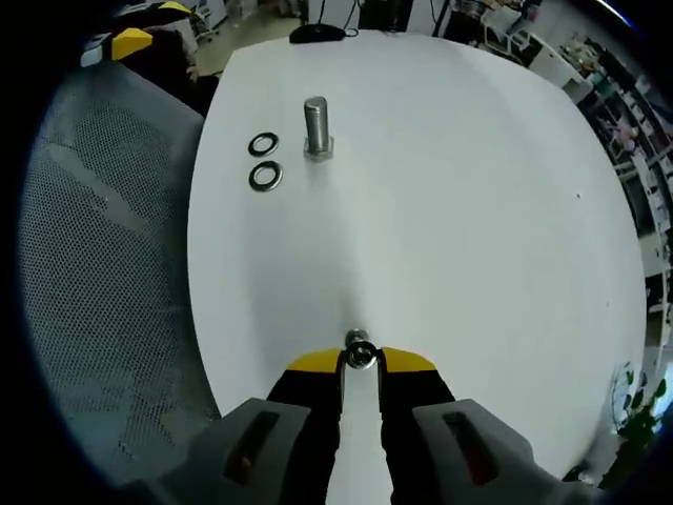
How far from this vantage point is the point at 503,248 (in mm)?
203

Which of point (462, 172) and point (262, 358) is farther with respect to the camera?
point (462, 172)

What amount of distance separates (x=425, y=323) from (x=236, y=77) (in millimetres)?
456

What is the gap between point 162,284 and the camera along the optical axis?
16.7 centimetres

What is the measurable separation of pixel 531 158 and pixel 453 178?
7.55 inches

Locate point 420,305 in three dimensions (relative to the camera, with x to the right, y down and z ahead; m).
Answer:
(0.059, 0.047, 0.184)

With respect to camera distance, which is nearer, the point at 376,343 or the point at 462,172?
the point at 376,343

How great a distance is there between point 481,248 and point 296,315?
0.19 metres

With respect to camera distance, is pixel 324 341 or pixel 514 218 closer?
pixel 324 341

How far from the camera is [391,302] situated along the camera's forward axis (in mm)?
184

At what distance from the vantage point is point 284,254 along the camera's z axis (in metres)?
0.19

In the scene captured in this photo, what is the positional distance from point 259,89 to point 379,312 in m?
0.34

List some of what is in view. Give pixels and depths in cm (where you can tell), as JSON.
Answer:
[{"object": "small threaded stud", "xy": [358, 339]}, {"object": "bigger bolt", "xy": [315, 127], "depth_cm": 17.3}, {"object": "grey mesh chair", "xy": [95, 264]}]

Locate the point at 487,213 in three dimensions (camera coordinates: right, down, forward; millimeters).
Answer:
(150, -43, 212)

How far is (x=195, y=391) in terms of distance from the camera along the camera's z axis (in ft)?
0.49

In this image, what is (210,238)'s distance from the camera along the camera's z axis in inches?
7.34

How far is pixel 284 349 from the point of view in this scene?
0.17 m

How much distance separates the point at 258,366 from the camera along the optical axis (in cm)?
16.2
